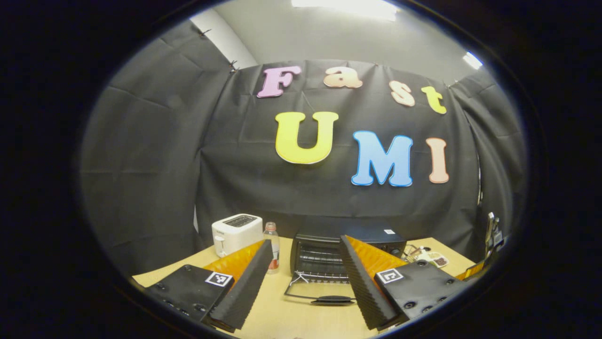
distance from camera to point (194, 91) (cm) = 65.6
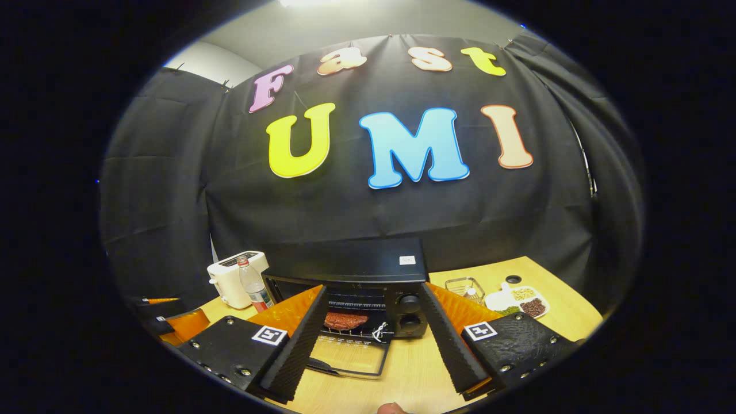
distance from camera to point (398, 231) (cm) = 60.9
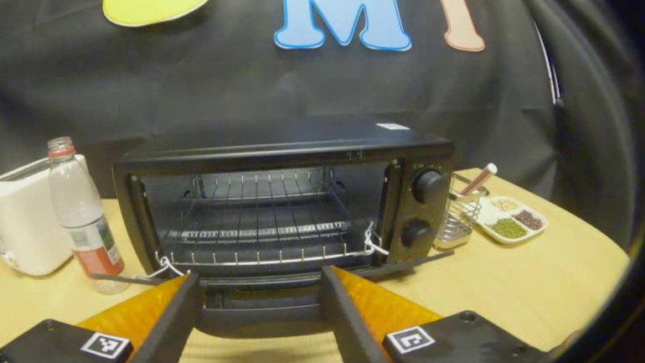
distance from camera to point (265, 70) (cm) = 52.6
